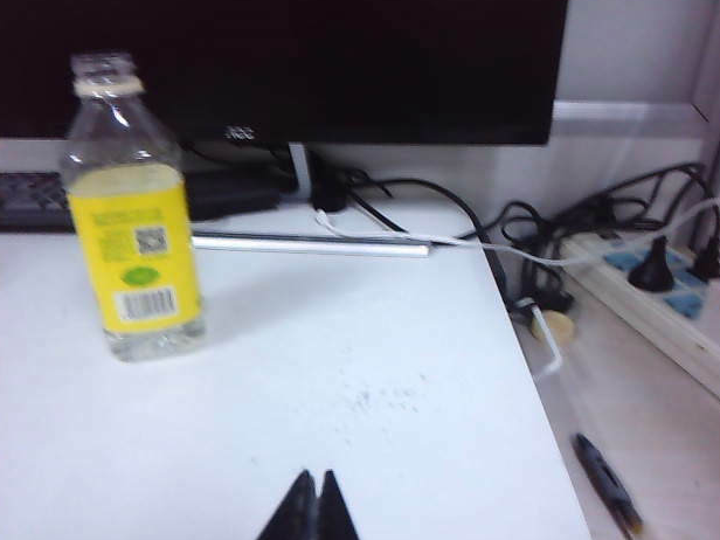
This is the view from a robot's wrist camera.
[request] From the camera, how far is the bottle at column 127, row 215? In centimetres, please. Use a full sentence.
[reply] The bottle at column 127, row 215 is at a depth of 28.5 centimetres.
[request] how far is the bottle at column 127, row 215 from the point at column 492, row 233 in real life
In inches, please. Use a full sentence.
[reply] The actual distance between the point at column 492, row 233 and the bottle at column 127, row 215 is close to 14.9 inches.
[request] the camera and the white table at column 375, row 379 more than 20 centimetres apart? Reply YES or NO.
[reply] YES
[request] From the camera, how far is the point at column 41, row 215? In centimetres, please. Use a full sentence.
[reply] From where the picture was taken, the point at column 41, row 215 is about 48.9 centimetres away.
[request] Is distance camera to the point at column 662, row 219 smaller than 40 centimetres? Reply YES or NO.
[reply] NO
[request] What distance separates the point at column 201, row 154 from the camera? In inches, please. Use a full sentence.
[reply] The camera sees the point at column 201, row 154 at a depth of 22.5 inches.
